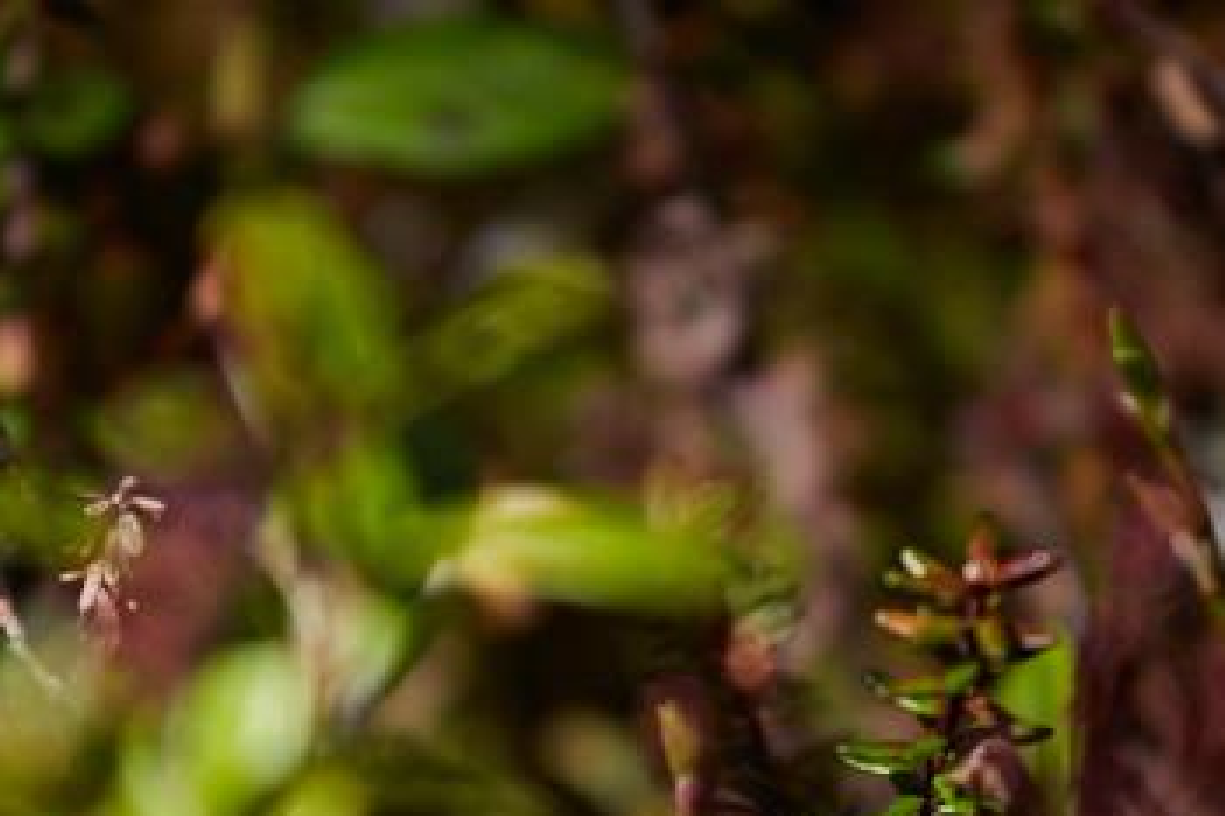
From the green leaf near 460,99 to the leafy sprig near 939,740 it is 0.088 meters.
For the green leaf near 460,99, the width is 0.012 meters.
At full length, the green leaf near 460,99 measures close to 0.025 meters.
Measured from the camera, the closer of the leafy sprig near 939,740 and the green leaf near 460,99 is the leafy sprig.
